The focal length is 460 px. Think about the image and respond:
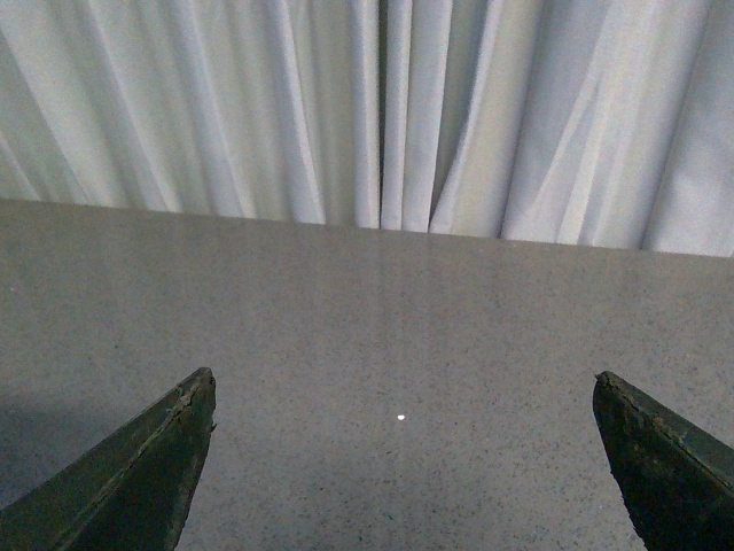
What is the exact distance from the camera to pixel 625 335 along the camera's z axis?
1.531ft

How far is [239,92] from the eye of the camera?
641 mm

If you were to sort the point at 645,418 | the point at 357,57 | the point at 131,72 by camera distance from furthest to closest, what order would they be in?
the point at 131,72
the point at 357,57
the point at 645,418

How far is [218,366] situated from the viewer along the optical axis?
0.446 m

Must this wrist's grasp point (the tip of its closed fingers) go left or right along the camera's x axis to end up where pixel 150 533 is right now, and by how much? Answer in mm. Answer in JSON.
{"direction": "left", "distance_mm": 44}

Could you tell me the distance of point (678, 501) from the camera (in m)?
0.075

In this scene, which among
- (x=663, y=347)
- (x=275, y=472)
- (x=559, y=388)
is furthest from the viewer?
(x=663, y=347)

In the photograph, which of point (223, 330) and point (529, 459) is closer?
point (529, 459)

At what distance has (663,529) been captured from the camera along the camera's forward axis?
0.079 m

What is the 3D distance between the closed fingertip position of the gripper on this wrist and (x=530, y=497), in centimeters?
27.8

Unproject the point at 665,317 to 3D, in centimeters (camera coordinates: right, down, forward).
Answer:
(32.3, 3.9, 49.0)

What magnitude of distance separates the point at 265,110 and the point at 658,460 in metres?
0.658

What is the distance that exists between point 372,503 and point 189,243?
0.490 meters

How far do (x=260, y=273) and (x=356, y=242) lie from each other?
5.73 inches

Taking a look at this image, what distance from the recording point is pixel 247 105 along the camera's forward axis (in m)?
0.648

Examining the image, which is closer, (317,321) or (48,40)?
(317,321)

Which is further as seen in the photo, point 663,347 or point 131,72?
point 131,72

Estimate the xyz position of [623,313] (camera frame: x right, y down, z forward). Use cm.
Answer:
(28.0, 3.6, 49.7)

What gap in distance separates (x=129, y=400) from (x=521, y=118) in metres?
0.528

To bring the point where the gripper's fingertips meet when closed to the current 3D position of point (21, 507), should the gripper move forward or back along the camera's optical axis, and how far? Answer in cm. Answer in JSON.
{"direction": "back", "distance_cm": 3.9}

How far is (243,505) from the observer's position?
1.057 feet

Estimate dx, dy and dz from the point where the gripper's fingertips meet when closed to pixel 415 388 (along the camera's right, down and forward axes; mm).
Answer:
(36, 75, 313)

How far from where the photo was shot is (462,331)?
1.581 ft

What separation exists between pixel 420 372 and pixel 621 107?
381mm

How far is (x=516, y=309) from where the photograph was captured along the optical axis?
0.511 metres

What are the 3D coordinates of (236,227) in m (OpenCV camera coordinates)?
(-0.204, -0.083, 0.715)
